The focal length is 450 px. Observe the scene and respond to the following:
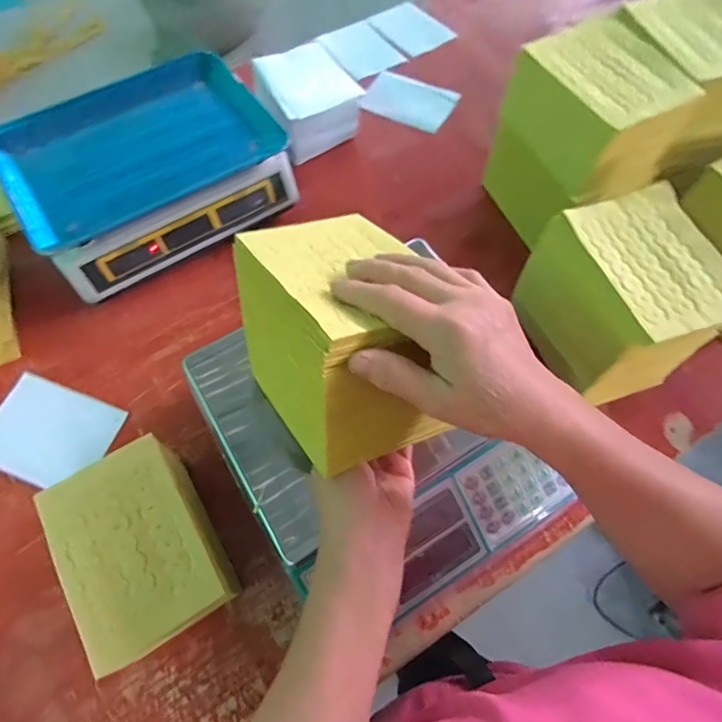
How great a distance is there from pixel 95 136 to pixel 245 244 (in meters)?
0.38

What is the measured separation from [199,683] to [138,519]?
0.17 meters

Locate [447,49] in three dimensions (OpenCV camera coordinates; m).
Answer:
(0.160, -0.582, 0.860)

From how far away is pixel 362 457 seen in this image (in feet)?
1.06

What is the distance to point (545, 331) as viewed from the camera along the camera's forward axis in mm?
536

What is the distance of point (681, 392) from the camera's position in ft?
1.78

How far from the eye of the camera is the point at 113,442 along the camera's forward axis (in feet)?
1.61

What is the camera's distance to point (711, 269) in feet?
1.44

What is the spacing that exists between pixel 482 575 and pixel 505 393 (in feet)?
0.93

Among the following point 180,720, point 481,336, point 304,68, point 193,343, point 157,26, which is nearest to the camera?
point 481,336

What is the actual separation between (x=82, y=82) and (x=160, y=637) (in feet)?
8.38

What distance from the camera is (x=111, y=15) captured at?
1.95m

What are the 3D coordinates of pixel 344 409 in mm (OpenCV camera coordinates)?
(-11, 32, 295)

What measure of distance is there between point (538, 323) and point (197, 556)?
1.458 ft

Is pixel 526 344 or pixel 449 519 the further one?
pixel 449 519

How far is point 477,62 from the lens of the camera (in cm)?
83.8

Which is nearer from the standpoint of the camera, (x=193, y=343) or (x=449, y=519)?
(x=449, y=519)

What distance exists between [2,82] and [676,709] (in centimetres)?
285.9

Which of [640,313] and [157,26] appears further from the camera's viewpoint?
[157,26]

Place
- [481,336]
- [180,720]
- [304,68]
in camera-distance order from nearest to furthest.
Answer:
[481,336]
[180,720]
[304,68]

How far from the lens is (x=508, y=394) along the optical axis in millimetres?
260

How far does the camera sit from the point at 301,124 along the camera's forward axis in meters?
0.64

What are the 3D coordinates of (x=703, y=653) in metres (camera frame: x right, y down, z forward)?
(0.205, 0.176, 0.270)
